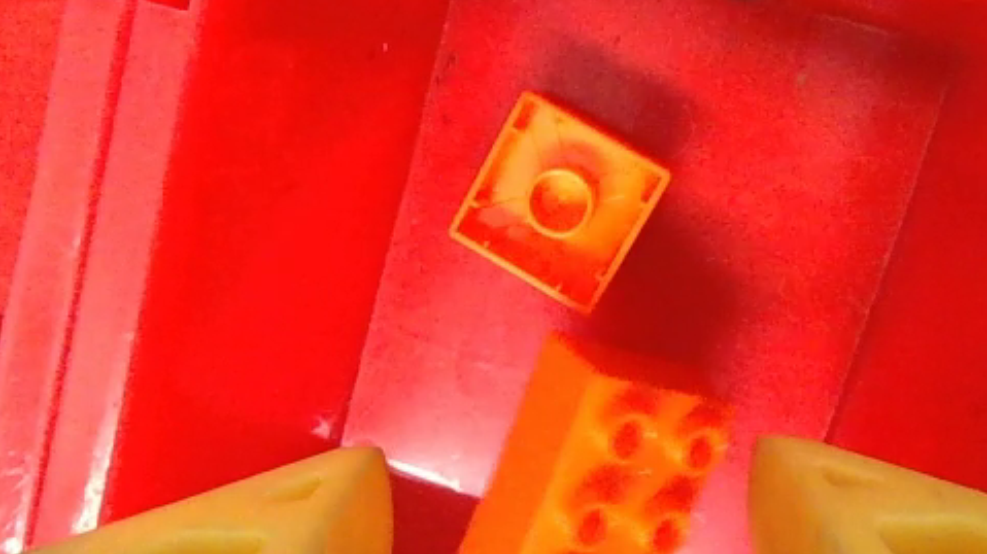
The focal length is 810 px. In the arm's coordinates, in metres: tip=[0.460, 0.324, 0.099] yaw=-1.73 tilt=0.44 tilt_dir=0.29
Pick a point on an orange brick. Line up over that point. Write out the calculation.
Orange brick: pixel (610, 452)
Where the gripper would land: (618, 373)
Error right in the picture ~ -0.001 m
Error up in the picture ~ -0.012 m
Picture right, in the arm's axes = (cos(yaw), sin(yaw)) = (cos(-1.73), sin(-1.73)) = (-0.159, -0.987)
Picture up, in the arm's axes = (-sin(yaw), cos(yaw)) = (0.987, -0.159)
Move = error right * picture right + error up * picture up = -0.001 * (-0.159, -0.987) + (-0.012) * (0.987, -0.159) = (-0.012, 0.003) m
New position = tip + move = (0.460, 0.324) + (-0.012, 0.003) = (0.448, 0.327) m
Distance to move = sqrt((-0.012)**2 + 0.003**2) = 0.012 m
Already lined up (within 0.02 m)? 0.012 < 0.02, so yes
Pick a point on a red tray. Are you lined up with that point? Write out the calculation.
Red tray: pixel (19, 91)
Where the gripper would land: (618, 373)
Error right in the picture ~ -0.143 m
Error up in the picture ~ 0.053 m
Picture right, in the arm's axes = (cos(yaw), sin(yaw)) = (cos(-1.73), sin(-1.73)) = (-0.159, -0.987)
Picture up, in the arm's axes = (-sin(yaw), cos(yaw)) = (0.987, -0.159)
Move = error right * picture right + error up * picture up = -0.143 * (-0.159, -0.987) + 0.053 * (0.987, -0.159) = (0.075, 0.133) m
New position = tip + move = (0.460, 0.324) + (0.075, 0.133) = (0.535, 0.457) m
Distance to move = sqrt(0.075**2 + 0.133**2) = 0.153 m
Lined up (within 0.02 m)? 0.153 >= 0.02, so no
